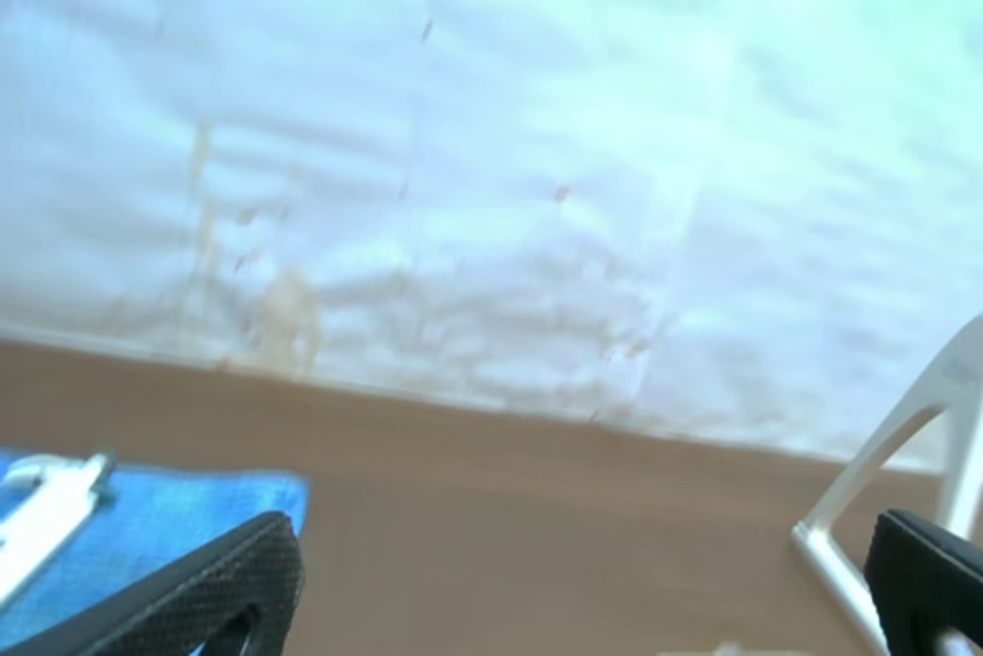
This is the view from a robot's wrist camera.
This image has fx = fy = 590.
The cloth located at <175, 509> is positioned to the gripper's left.
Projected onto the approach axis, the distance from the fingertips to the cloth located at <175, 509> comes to 22 centimetres.
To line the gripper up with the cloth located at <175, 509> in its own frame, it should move 29 centimetres left and 22 centimetres down.
